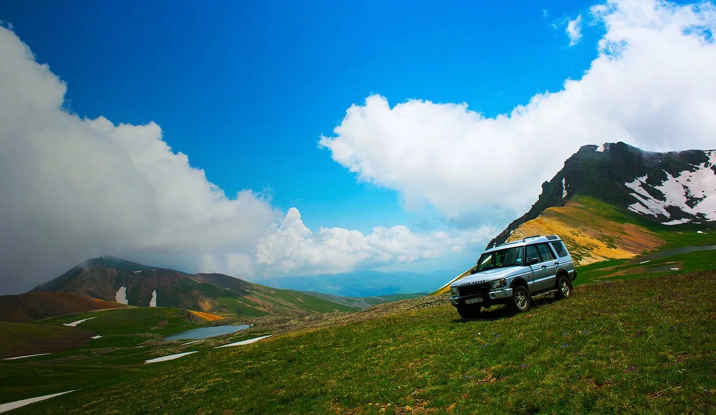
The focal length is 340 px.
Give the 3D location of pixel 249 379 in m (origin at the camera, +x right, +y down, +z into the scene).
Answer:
(-5.26, 8.36, 16.56)

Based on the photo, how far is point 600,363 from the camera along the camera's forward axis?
9.19 meters

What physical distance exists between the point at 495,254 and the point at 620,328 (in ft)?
29.4

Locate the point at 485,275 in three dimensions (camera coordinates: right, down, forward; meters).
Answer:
(6.88, 3.66, 18.39)

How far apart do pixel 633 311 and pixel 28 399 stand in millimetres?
44452

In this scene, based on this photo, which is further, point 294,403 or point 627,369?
point 294,403

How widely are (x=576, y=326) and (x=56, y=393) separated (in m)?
41.0

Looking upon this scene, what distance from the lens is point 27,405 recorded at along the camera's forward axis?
25.1 meters

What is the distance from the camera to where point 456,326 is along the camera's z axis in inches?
701

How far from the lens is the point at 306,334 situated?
28062 millimetres

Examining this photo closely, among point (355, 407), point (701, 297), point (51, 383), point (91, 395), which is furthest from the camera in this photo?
point (51, 383)

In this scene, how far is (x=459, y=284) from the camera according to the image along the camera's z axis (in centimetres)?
1853

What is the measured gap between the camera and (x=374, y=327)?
2353 centimetres

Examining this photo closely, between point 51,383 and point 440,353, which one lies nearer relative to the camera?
point 440,353

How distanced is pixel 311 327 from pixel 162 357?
87.1 feet

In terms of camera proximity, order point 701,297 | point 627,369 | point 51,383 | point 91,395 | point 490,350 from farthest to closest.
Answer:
point 51,383 > point 91,395 > point 701,297 > point 490,350 > point 627,369

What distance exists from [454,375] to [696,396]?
226 inches

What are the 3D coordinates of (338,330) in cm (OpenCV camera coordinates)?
(-149, 959, 2659)

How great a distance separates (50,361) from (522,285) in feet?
304

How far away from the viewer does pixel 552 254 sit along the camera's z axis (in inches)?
829

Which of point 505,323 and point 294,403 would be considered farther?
point 505,323

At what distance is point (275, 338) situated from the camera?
1259 inches

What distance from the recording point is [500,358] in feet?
37.3
